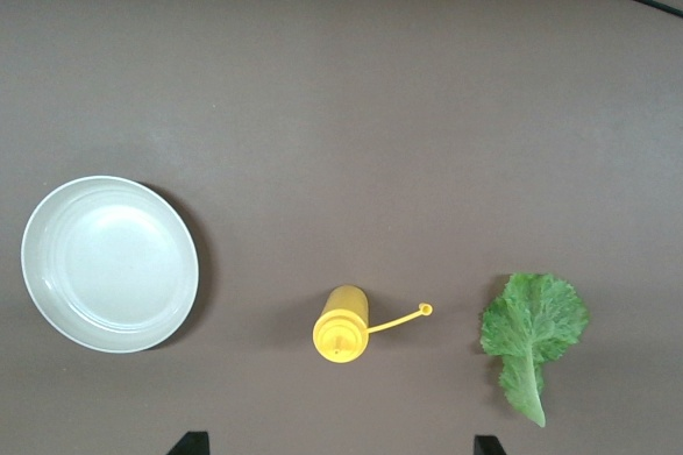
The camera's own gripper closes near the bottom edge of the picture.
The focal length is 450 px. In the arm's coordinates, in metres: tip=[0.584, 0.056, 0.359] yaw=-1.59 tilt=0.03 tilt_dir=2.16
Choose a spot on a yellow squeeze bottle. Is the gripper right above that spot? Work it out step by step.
Yellow squeeze bottle: at (342, 332)
Where the gripper would land: (370, 291)
Gap right in the image ≈ -0.020 m
Gap up in the image ≈ -0.010 m
Image right, in the arm's axes = (cos(yaw), sin(yaw)) = (cos(-1.59), sin(-1.59)) = (-0.019, -1.000)
Image up, in the arm's axes = (-sin(yaw), cos(yaw)) = (1.000, -0.019)
Move = gap right × image right + gap up × image up = -0.020 × (-0.019, -1.000) + (-0.010) × (1.000, -0.019) = (-0.010, 0.020) m
New position = tip + move = (0.584, 0.056) + (-0.010, 0.020) = (0.574, 0.076) m
Distance to move = √((-0.010)² + 0.020²) = 0.022 m
Lined up (within 0.02 m)? 0.022 ≥ 0.02, so no
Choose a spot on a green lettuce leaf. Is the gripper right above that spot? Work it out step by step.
Green lettuce leaf: at (539, 317)
Where the gripper would land: (370, 291)
Gap right in the image ≈ 0.190 m
Gap up in the image ≈ -0.028 m
Image right, in the arm's axes = (cos(yaw), sin(yaw)) = (cos(-1.59), sin(-1.59)) = (-0.019, -1.000)
Image up, in the arm's axes = (-sin(yaw), cos(yaw)) = (1.000, -0.019)
Move = gap right × image right + gap up × image up = 0.190 × (-0.019, -1.000) + (-0.028) × (1.000, -0.019) = (-0.032, -0.189) m
New position = tip + move = (0.584, 0.056) + (-0.032, -0.189) = (0.552, -0.133) m
Distance to move = √((-0.032)² + (-0.189)²) = 0.192 m
Lined up (within 0.02 m)? 0.192 ≥ 0.02, so no
